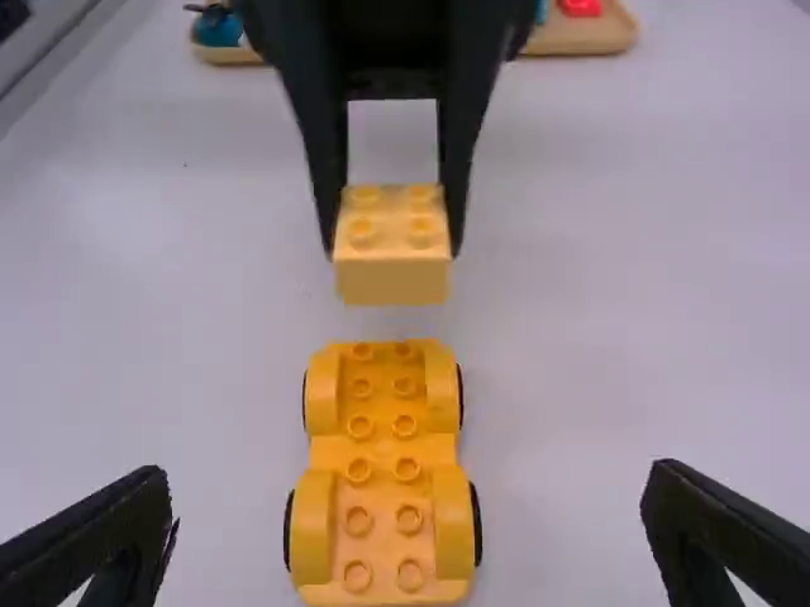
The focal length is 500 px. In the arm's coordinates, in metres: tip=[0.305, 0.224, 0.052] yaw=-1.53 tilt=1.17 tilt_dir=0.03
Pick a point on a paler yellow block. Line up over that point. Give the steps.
Paler yellow block: at (392, 258)
Going straight down, the gripper lands at: (407, 579)
Error right in the image ≈ -0.003 m
Error up in the image ≈ 0.062 m
Image right, in the arm's axes = (cos(yaw), sin(yaw)) = (cos(-1.53), sin(-1.53)) = (0.041, -0.999)
Image up, in the arm's axes = (-sin(yaw), cos(yaw)) = (0.999, 0.041)
Move = error right × image right + error up × image up = -0.003 × (0.041, -0.999) + 0.062 × (0.999, 0.041) = (0.062, 0.006) m
Goal = tip + move = (0.305, 0.224) + (0.062, 0.006) = (0.367, 0.230) m
Distance to move = √(0.062² + 0.006²) = 0.062 m
Lined up already (within 0.02 m)? 0.062 ≥ 0.02, so no
